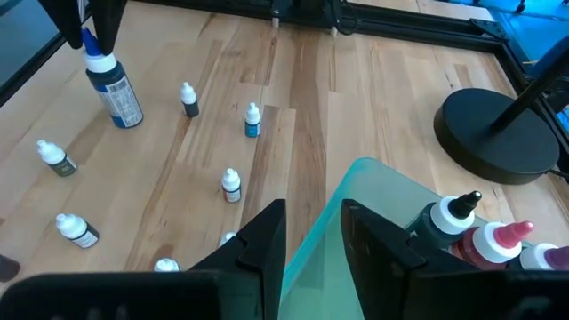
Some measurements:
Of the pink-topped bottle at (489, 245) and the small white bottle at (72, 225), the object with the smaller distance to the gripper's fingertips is the pink-topped bottle.
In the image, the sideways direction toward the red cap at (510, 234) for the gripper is right.
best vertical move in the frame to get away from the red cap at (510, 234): up
